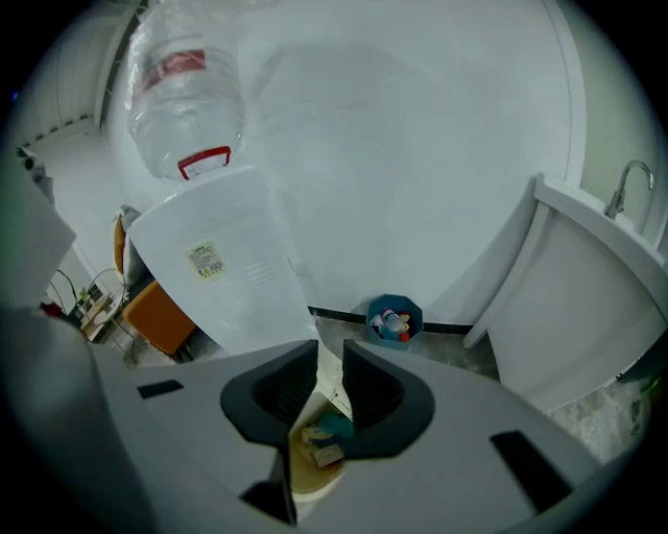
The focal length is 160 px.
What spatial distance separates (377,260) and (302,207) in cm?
34.1

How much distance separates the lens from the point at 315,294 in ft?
2.717

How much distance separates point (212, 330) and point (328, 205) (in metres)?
0.502

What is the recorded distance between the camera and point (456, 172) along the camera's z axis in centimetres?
32.4

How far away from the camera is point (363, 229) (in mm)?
528

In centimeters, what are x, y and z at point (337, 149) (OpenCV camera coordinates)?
(0.9, -32.5, 38.9)

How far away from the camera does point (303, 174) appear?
1.533ft

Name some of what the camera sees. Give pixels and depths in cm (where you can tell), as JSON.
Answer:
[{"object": "small blue bin", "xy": [392, 319], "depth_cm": 58.3}, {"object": "white water dispenser", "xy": [225, 272]}, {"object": "big bottle", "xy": [188, 94]}, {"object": "white sink counter", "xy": [595, 292]}]

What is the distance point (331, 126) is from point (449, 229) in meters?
0.462

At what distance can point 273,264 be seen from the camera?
33.4 cm

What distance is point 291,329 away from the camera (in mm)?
451

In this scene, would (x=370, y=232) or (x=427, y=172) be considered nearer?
(x=427, y=172)

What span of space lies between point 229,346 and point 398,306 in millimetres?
653

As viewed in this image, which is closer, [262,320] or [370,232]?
[262,320]

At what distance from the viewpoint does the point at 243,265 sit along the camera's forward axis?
0.301 m

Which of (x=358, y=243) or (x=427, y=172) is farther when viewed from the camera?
(x=358, y=243)

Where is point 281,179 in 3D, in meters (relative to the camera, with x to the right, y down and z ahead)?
(-0.187, -0.299, 0.502)

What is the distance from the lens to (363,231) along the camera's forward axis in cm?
53.0
